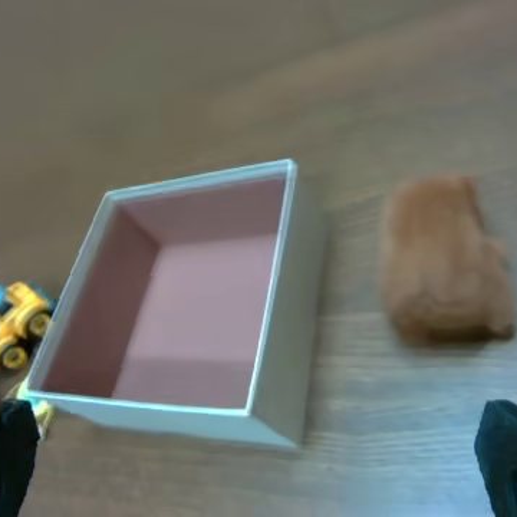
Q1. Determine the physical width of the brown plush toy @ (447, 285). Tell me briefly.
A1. To fit around the brown plush toy @ (447, 285), the fingers should spread 0.074 m.

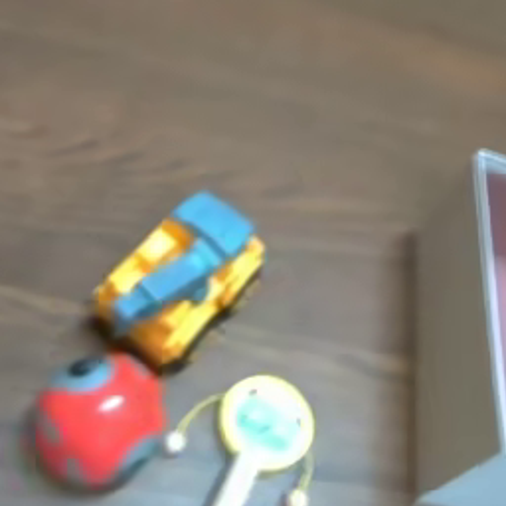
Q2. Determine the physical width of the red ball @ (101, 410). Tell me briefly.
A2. To fit around the red ball @ (101, 410), the fingers should spread 0.055 m.

